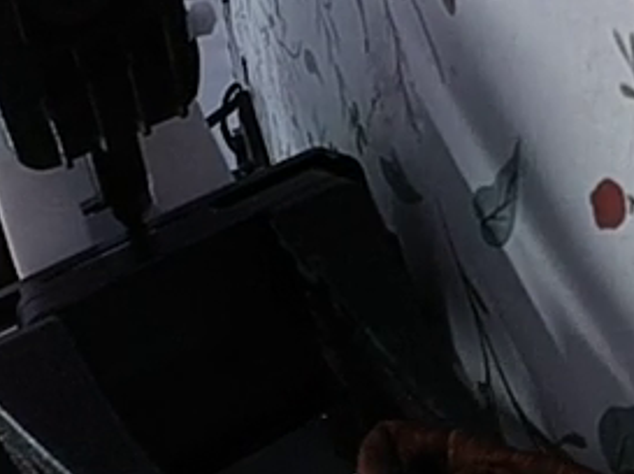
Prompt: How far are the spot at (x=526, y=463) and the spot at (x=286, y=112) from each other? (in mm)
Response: 269mm

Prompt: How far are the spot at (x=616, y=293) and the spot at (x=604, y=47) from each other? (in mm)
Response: 28mm

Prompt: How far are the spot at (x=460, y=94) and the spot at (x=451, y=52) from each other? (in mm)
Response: 7mm

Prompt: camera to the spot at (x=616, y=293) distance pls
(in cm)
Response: 8.4cm

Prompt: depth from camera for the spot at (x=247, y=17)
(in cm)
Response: 45.5cm

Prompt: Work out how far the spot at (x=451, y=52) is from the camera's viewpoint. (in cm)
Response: 12.0cm

